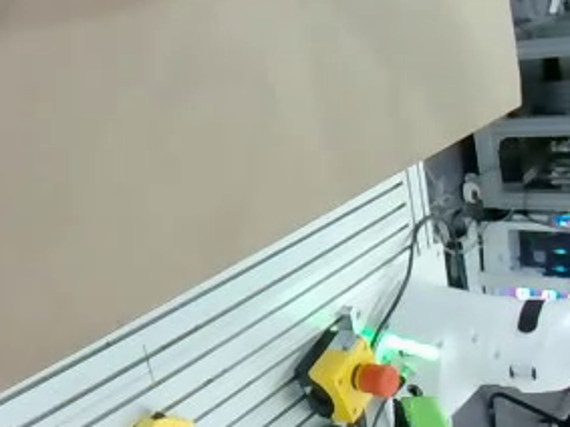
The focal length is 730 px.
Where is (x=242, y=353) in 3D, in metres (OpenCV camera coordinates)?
(-0.043, 0.147, 0.760)

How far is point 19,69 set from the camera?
0.40 meters

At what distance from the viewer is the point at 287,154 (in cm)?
58.7

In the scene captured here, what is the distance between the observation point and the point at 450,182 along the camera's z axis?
8.673ft

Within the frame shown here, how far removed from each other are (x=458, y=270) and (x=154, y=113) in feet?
7.81

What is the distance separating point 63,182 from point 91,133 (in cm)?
3.7

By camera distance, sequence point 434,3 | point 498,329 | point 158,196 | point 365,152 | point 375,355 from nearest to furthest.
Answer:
point 158,196, point 365,152, point 434,3, point 498,329, point 375,355

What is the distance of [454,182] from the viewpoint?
267.4 centimetres

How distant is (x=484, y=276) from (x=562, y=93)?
31.28 inches

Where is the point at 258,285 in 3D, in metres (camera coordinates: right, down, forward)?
(-0.027, 0.075, 0.774)

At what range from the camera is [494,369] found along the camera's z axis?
85.2 cm

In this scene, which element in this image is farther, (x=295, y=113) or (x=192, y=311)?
(x=192, y=311)

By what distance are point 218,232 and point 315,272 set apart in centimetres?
33.0

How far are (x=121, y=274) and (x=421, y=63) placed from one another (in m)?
0.43

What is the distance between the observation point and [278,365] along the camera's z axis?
808mm

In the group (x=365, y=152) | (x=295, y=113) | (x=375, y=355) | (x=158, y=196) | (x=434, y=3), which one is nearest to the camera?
(x=158, y=196)

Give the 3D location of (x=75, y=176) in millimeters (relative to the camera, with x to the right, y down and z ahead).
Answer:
(-127, -23, 434)

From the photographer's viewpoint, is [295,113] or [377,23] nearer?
[295,113]

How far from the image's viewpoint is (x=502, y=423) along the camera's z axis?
122.88 inches

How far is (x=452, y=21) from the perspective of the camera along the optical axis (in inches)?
31.71

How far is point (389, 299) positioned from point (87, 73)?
0.63 metres

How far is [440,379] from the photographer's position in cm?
89.4

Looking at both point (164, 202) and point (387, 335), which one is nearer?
point (164, 202)
